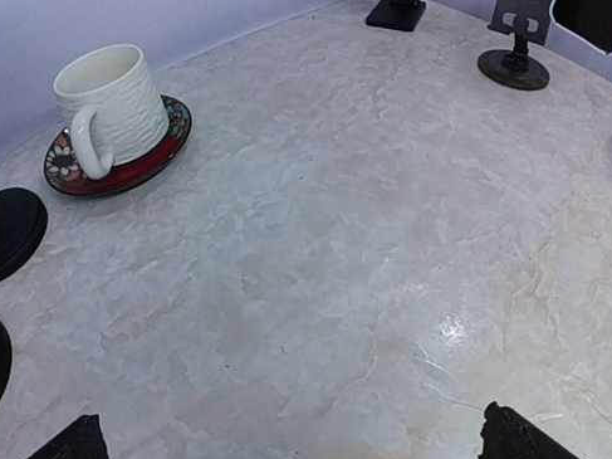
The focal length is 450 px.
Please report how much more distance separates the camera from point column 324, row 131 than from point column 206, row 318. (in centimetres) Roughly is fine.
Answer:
13 centimetres
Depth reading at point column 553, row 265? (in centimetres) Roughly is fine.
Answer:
30 centimetres
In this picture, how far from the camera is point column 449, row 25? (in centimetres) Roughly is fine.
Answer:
58 centimetres
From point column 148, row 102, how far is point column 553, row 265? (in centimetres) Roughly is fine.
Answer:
37 centimetres
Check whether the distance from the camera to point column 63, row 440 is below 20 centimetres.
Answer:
Yes
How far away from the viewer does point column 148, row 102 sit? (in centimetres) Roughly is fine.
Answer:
38 centimetres
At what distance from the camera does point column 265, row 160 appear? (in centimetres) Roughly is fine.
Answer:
40 centimetres
